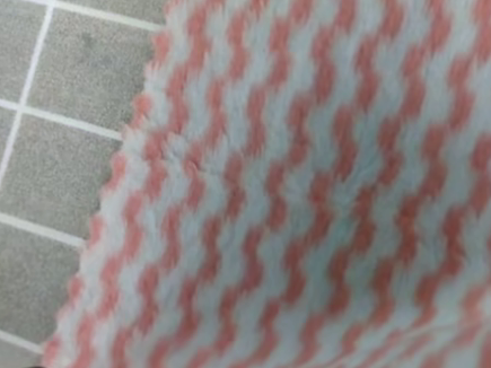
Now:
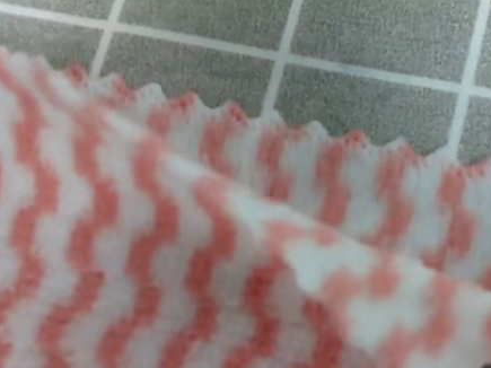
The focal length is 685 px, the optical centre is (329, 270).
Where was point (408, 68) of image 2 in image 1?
out of view
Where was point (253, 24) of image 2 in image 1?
out of view
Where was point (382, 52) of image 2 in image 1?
out of view
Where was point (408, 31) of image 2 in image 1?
out of view
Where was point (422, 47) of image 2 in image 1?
out of view
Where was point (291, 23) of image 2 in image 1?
out of view
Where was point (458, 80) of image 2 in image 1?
out of view
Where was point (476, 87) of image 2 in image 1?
out of view
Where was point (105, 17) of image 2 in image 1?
out of view
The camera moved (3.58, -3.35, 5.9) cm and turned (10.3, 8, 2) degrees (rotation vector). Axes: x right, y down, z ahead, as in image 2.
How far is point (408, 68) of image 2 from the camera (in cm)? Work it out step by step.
Match in image 1: out of view, so can't triangulate
Depth by eye ~ 18.0 cm
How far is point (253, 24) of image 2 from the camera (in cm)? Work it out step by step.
Match in image 1: out of view, so can't triangulate
Depth by eye ~ 18.6 cm
